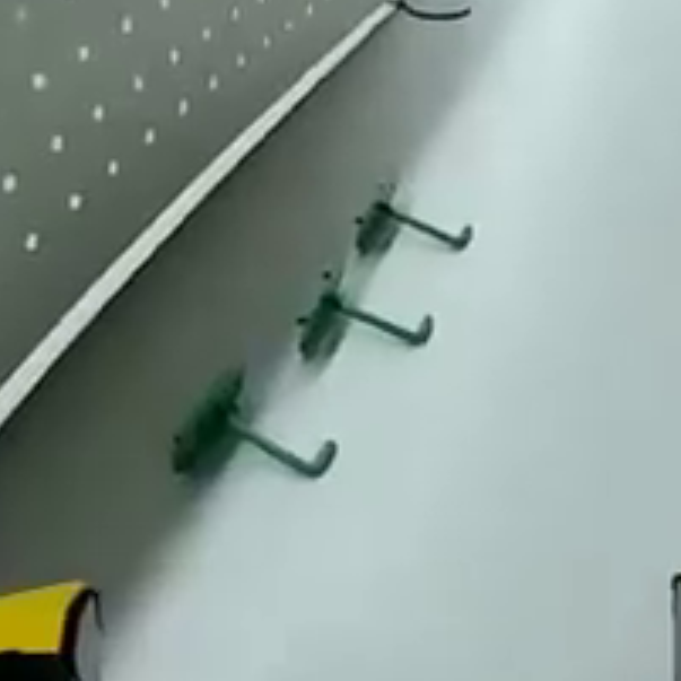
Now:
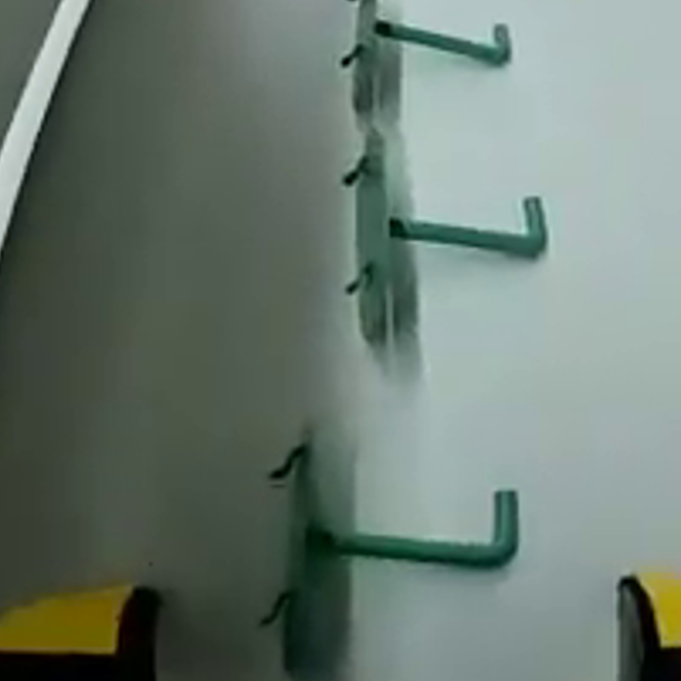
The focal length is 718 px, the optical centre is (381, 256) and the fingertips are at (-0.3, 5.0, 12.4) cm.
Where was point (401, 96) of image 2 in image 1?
[387, 250]
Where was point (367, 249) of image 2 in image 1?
[322, 304]
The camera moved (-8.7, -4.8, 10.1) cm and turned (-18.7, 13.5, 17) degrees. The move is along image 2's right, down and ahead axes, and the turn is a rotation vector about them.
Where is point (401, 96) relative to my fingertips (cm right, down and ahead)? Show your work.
In image 1: (387, 250)
Lens distortion: small
With the camera's turn undone = (387, 250) rotated by (18.7, -13.5, -17) degrees = (172, 30)
Shift in x = 172 - 401 = -229 px
Pixels from centre = 172 - 381 = -209 px
Depth = (focal length * move right - pixels from centre * move ahead) / shift = (718 * (-8.7) - (-209) * 10.1) / (-229) = (-6246.6 - (-2110.9)) / (-229) = -4135.7 / (-229) = 18.1 cm
Right of the camera = (x - centre x) * depth / focal length = (401 - 381) * 18.1 / 718 = 0.5 cm
Down from the camera = (y - centre y) * depth / focal length = (96 - 256) * 18.1 / 718 = -4.0 cm
Offset = (right, down, depth) - fingertips = (0.5, -4.0, 18.1) - (-0.3, 5.0, 12.4) = (0.8, -9.0, 5.7) cm
Would closing now pinch that exact spot? no
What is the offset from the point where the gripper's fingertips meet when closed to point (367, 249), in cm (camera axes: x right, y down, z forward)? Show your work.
In image 1: (322, 304)
Lens distortion: small
With the camera's turn undone = (322, 304) rotated by (18.7, -13.5, -17) degrees = (124, 108)
Shift in x = 124 - 367 = -243 px
Pixels from centre = 124 - 381 = -257 px
Depth = (focal length * move right - pixels from centre * move ahead) / shift = (718 * (-8.7) - (-257) * 10.1) / (-243) = (-6246.6 - (-2595.7)) / (-243) = -3650.9 / (-243) = 15.0 cm
Right of the camera = (x - centre x) * depth / focal length = (367 - 381) * 15.0 / 718 = -0.3 cm
Down from the camera = (y - centre y) * depth / focal length = (249 - 256) * 15.0 / 718 = -0.1 cm
Offset = (right, down, depth) - fingertips = (-0.3, -0.1, 15.0) - (-0.3, 5.0, 12.4) = (0.0, -5.1, 2.6) cm
Would closing now pinch that exact spot? no
